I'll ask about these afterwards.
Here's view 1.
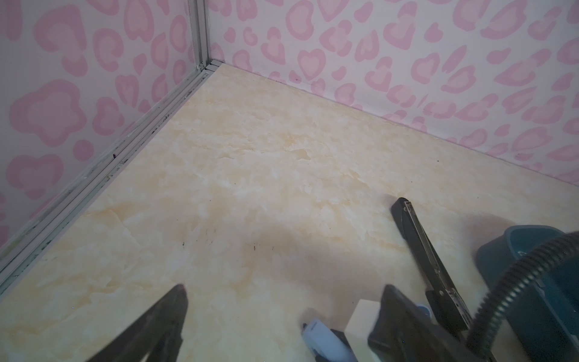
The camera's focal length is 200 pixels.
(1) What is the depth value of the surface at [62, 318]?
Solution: That's 20.9 centimetres.
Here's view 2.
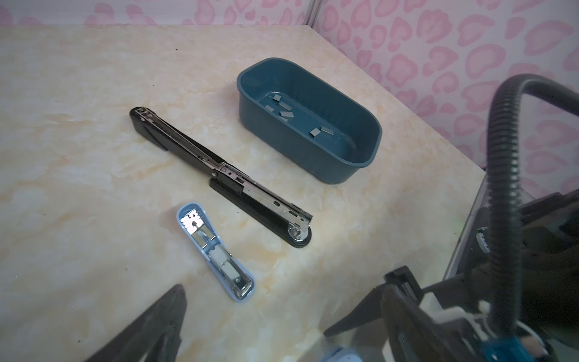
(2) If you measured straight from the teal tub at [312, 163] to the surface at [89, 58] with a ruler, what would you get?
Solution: 40.6 centimetres
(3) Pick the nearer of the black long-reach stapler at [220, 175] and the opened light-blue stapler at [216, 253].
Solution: The opened light-blue stapler sits closer.
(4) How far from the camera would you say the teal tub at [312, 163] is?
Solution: About 31.5 centimetres.
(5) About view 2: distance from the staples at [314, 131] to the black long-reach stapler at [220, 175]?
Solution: approx 21.2 centimetres
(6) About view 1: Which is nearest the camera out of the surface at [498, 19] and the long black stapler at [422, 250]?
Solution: The closer one is the long black stapler at [422, 250].
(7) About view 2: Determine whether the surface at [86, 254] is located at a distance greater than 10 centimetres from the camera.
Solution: yes
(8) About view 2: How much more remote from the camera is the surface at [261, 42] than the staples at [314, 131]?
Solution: The surface at [261, 42] sits 16.0 centimetres further back.
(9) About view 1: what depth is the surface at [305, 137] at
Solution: About 44.3 centimetres from the camera.
